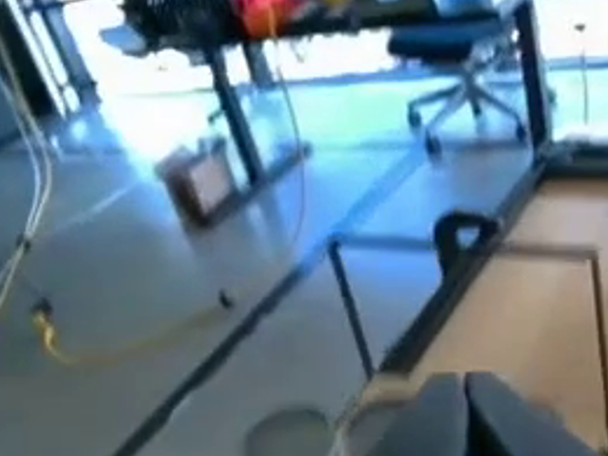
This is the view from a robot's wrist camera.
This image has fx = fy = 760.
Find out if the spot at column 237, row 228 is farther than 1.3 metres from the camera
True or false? true
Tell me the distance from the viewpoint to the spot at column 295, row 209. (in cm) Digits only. 309.9
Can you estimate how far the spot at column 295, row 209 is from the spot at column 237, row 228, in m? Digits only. 0.245
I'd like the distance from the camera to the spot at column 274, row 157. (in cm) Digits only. 353.8
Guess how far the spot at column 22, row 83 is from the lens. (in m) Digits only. 4.622
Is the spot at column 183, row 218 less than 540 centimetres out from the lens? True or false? true
